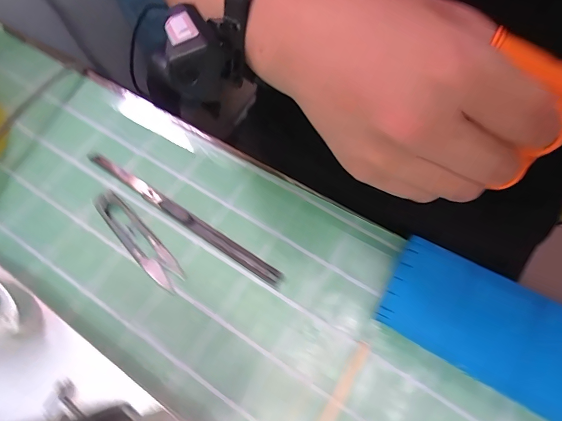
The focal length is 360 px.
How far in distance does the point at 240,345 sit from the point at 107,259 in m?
0.13

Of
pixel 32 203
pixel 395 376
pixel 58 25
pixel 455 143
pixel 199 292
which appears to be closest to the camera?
pixel 455 143

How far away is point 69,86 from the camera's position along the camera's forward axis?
1.152 feet

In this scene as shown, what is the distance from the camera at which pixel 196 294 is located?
26.9 cm

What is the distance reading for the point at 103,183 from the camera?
1.016 feet

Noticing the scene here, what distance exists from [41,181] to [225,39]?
0.21 metres

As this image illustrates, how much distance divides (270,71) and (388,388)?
0.21 meters

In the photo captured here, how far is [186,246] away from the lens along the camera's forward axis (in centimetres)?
28.1

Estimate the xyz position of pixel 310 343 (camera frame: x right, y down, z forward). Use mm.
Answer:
(20, 92, 250)

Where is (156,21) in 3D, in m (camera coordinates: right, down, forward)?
(-0.172, -0.261, 0.503)

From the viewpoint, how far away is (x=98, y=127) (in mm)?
339

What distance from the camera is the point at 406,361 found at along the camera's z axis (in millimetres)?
244

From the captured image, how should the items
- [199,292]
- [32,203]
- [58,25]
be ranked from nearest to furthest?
[199,292], [32,203], [58,25]

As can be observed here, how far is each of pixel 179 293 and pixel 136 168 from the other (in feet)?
0.39

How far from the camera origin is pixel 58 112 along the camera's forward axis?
13.64 inches

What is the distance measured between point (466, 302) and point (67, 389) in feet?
0.85

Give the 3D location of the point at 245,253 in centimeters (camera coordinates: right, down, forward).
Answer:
(-2.7, 3.4, 28.3)

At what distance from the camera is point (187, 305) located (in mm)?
269

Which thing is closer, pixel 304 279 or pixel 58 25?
pixel 304 279

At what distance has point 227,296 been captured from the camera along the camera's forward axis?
27.0 cm

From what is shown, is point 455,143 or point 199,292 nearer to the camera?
point 455,143
